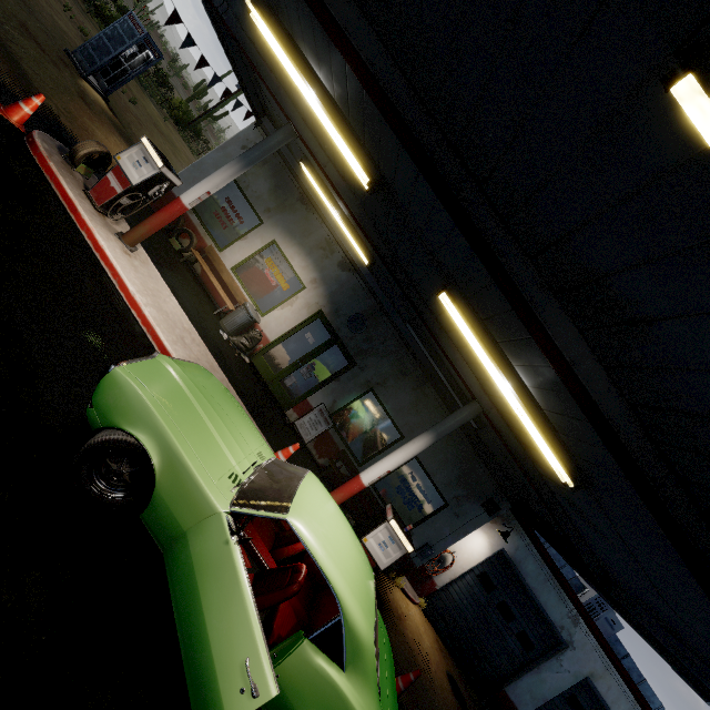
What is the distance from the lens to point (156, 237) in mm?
9461

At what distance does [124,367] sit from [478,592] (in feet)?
40.3

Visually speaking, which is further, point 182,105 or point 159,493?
point 182,105

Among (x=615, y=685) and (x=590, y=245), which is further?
(x=615, y=685)

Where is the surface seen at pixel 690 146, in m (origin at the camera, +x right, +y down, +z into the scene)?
(1.27, -0.79, 1.34)

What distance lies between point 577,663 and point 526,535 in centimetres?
417

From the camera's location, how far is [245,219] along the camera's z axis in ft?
34.6

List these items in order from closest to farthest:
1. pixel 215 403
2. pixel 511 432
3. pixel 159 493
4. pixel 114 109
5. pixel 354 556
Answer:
pixel 159 493 → pixel 354 556 → pixel 215 403 → pixel 511 432 → pixel 114 109

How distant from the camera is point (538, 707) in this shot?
11.1 m

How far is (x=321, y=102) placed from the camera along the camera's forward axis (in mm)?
4613

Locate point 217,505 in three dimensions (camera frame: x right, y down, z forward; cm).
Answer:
(-125, 137, 324)

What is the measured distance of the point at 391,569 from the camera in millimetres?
10133

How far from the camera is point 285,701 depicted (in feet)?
10.2

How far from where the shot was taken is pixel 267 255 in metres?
10.5

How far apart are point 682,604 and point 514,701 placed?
10.5 meters

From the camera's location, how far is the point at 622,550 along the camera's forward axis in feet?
15.6

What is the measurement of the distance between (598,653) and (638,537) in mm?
10727

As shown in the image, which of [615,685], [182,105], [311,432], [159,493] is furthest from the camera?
[182,105]

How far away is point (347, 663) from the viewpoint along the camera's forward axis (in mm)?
3303

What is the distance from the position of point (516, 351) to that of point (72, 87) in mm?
14393

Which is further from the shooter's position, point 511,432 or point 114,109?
point 114,109

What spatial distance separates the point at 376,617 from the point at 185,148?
1424 inches

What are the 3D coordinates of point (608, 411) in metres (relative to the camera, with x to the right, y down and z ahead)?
(1.90, 0.42, 2.66)
